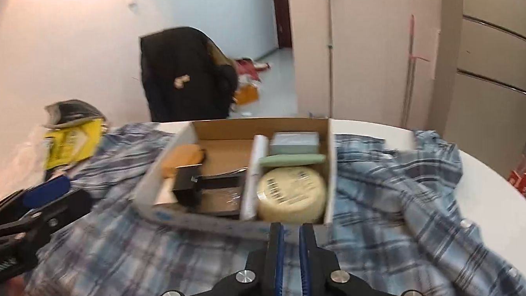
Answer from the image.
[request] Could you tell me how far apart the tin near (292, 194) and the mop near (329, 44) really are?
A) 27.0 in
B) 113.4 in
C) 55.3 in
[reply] C
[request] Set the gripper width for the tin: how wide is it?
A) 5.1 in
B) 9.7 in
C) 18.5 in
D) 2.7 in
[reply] D
